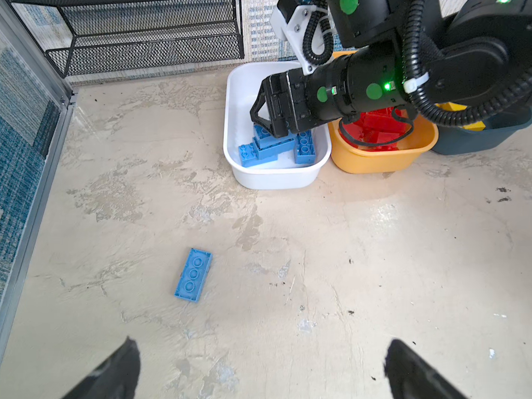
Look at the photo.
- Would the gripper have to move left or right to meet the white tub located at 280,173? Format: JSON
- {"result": "right"}
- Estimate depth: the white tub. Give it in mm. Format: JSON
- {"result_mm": 359}
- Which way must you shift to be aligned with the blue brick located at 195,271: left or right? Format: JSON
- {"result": "left"}
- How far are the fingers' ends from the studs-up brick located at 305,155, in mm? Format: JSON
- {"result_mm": 366}
